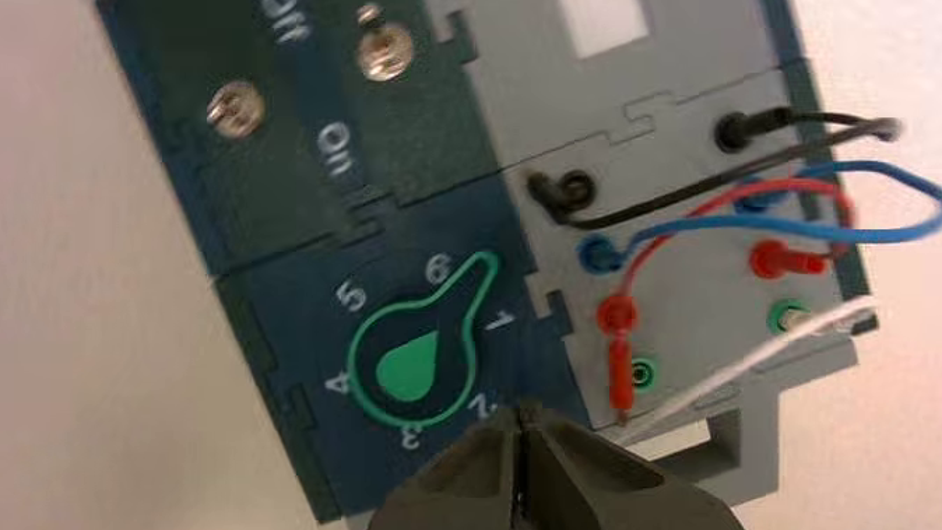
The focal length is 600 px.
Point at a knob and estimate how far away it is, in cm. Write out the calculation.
Location: (418, 355)
Edge pixels: (362, 323), (476, 345)
Size in pixels = √((476 − 362)² + (345 − 323)²) = 116 px
Real size ≈ 3.7 cm
Depth = focal length × real size / size in pixels = 600 × 3.7 / 116 = 19.1 cm
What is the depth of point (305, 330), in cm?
21.1
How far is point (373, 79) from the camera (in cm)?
19.8
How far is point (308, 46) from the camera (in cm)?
19.7
